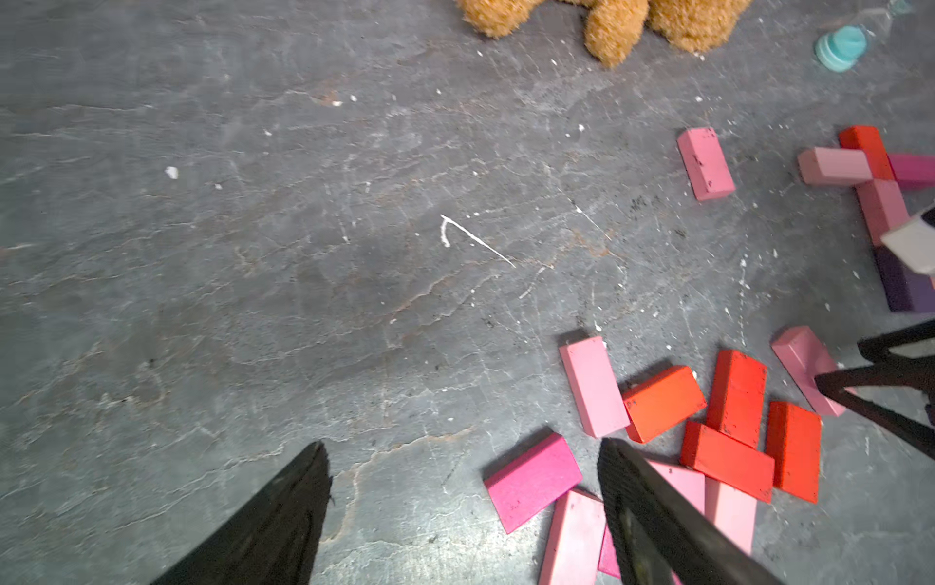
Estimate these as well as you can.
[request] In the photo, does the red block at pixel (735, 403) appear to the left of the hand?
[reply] No
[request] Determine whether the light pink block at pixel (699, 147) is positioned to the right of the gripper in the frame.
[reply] Yes
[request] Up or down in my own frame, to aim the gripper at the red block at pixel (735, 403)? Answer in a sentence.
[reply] Go down.
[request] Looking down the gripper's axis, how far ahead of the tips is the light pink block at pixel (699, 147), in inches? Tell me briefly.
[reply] Close to 9.6 inches.
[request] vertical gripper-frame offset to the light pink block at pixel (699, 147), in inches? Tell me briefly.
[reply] Just 2.2 inches up.
